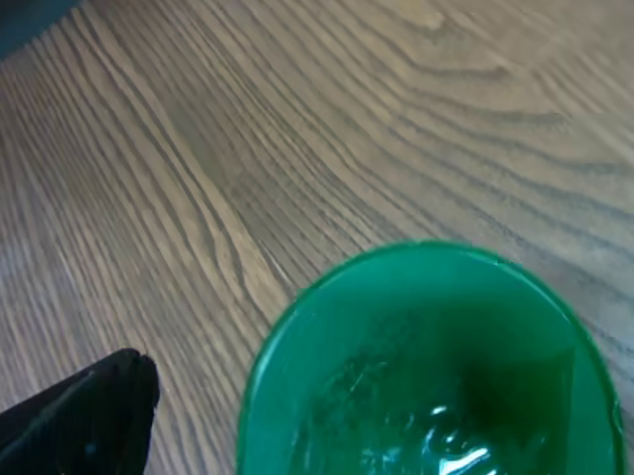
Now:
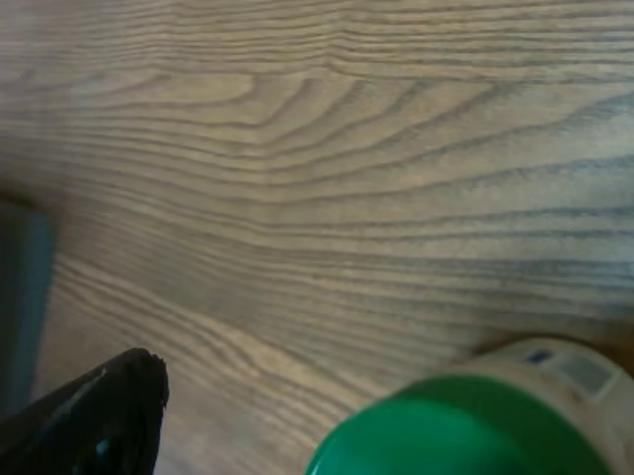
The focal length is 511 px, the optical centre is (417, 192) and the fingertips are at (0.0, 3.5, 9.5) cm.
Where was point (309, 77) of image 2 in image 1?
[507, 69]
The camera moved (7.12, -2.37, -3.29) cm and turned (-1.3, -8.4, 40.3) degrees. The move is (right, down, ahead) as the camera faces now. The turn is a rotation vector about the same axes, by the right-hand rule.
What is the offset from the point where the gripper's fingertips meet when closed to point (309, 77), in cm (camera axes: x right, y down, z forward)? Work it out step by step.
Same point in image 1: (507, 69)
Lens distortion: small
Corrected for the turn = (507, 69) rotated by (1.3, 8.4, -40.3) degrees = (472, -1)
Parallax in x = 472 - 309 = 163 px
Pixels from centre = 472 - 417 = 55 px
Depth = (focal length × move right - pixels from centre × move ahead) / parallax = (511 × 7.12 - 55 × (-3.29)) / 163 = (3638.32 - (-180.95)) / 163 = 3819.27 / 163 = 23.4 cm
Right of the camera = (x - centre x) × depth / focal length = (309 - 417) × 23.4 / 511 = -4.9 cm
Down from the camera = (y - centre y) × depth / focal length = (77 - 192) × 23.4 / 511 = -5.3 cm
From the fingertips = (right, down, depth) - fingertips = (-4.9, -5.3, 23.4) - (0.0, 3.5, 9.5) = (-4.9, -8.8, 13.9) cm
Between the fingers? no
